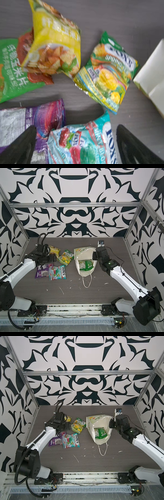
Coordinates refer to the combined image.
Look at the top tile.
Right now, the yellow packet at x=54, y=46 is 14cm from the gripper tips.
